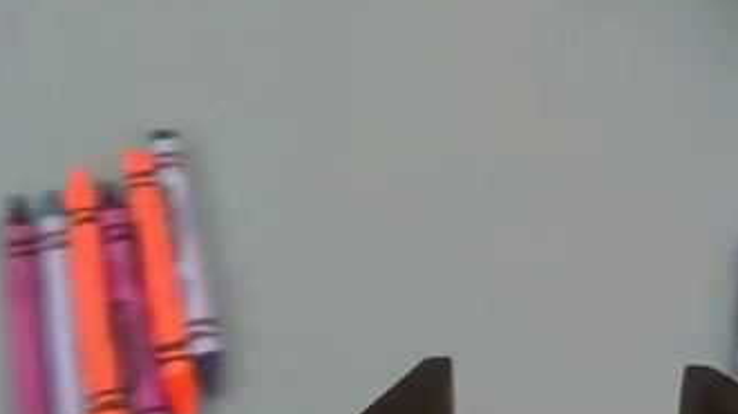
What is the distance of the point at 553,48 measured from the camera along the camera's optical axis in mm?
288

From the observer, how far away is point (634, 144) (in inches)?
10.40

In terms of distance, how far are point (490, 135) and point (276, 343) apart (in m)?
0.107

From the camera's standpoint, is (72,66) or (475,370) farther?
(72,66)

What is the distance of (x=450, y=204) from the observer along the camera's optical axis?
252 mm

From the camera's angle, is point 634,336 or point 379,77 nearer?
point 634,336

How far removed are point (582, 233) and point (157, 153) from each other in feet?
0.474

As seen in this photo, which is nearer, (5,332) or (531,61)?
(5,332)

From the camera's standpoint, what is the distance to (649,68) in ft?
0.928

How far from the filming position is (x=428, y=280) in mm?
237

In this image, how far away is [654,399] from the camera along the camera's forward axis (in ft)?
0.704

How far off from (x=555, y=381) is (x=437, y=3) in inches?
6.34

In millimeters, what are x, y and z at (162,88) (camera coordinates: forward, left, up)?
(278, 71, 41)

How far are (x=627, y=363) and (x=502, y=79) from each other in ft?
0.393

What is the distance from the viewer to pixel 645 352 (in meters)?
0.223

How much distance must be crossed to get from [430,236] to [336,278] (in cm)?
3.5

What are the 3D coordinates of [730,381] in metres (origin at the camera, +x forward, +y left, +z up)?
(0.088, -0.048, -0.023)

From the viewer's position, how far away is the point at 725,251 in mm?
241

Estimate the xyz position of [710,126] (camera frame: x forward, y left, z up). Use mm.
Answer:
(268, -133, 32)

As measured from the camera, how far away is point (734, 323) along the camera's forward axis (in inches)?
8.92

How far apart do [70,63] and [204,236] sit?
86mm
